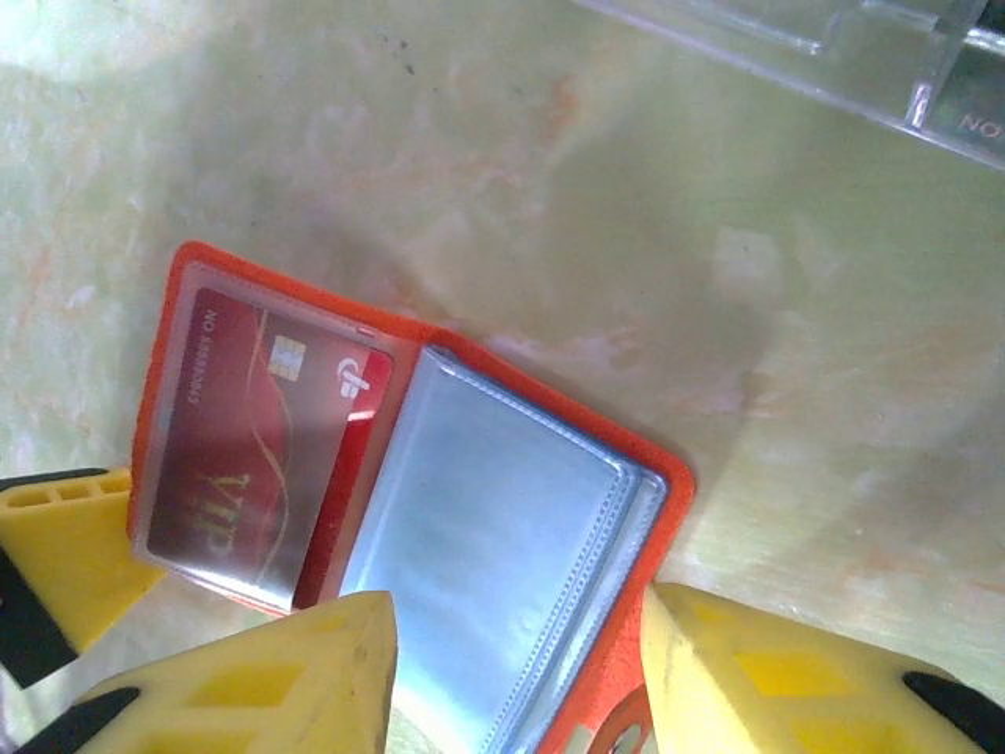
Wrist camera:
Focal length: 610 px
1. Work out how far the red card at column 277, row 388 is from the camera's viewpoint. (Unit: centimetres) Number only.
16.2
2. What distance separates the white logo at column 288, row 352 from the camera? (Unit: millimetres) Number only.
159
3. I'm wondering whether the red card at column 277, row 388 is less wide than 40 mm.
No
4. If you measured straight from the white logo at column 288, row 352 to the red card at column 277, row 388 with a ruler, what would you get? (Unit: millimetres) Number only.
11
